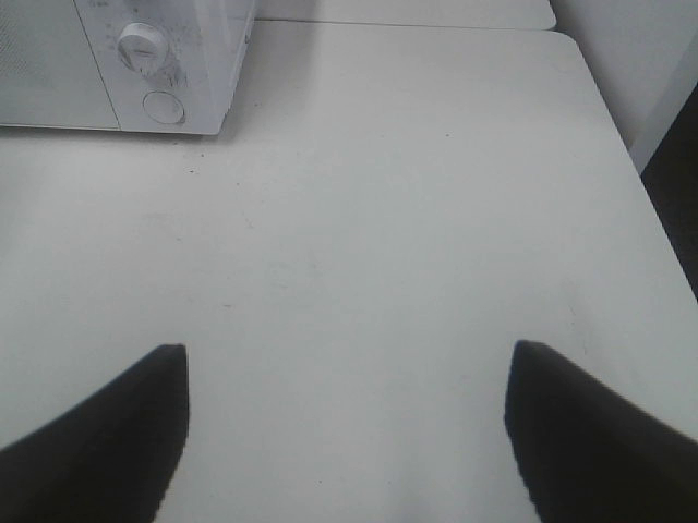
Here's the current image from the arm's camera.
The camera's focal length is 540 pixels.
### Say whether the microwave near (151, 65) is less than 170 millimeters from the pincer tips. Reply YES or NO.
NO

